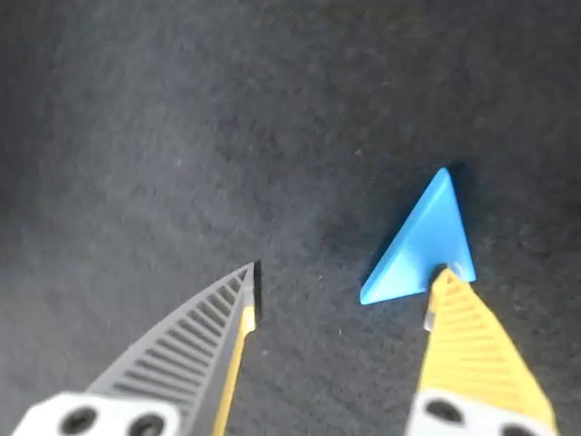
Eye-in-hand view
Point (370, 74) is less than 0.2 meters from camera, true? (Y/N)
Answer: Y
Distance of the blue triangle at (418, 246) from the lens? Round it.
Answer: 0.12 meters
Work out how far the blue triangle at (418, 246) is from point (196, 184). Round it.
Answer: 0.07 meters
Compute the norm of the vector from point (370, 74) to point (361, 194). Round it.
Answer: 0.03 meters
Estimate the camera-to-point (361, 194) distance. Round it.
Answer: 0.12 meters
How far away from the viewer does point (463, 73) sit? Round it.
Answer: 0.10 meters
